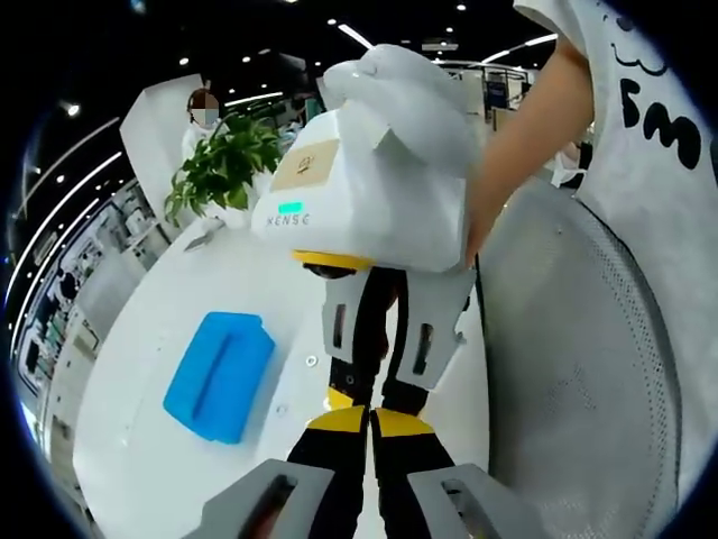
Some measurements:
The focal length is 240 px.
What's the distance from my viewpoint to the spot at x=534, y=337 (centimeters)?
Roughly 20.2 centimeters from the viewpoint.
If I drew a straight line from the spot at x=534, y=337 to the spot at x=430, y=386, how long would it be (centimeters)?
About 16.6 centimeters, straight-line.
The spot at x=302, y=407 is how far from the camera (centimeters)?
It's 23.9 centimeters away.
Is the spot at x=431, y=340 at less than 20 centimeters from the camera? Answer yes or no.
yes
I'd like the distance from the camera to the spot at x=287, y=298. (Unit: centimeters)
Roughly 36.9 centimeters.
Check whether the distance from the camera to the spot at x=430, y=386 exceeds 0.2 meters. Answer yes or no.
no
